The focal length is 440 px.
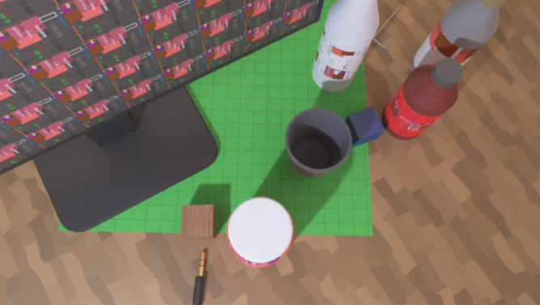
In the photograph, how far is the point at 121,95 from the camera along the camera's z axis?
47.1cm

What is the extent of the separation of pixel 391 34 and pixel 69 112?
18.17 inches

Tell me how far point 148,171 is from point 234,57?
187 mm

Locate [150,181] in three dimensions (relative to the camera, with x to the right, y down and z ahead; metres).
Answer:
(-0.155, 0.038, 0.569)

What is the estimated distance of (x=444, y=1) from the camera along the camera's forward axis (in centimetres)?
67.7

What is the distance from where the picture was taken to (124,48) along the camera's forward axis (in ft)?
1.314

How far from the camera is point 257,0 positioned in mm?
444

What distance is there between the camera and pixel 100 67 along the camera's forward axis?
0.408 meters

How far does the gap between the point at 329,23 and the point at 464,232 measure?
0.326 m

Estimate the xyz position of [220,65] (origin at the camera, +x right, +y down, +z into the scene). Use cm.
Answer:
(-6.0, -10.6, 52.8)

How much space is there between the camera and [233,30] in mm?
471

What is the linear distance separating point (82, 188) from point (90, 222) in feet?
0.153

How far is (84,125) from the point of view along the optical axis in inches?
19.19

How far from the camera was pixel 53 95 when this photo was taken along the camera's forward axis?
16.05 inches

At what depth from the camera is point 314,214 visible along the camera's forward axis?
576 millimetres

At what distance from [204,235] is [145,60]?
21.6 cm

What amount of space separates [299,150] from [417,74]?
180mm

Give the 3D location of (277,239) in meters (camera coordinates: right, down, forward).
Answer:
(0.008, 0.089, 0.449)
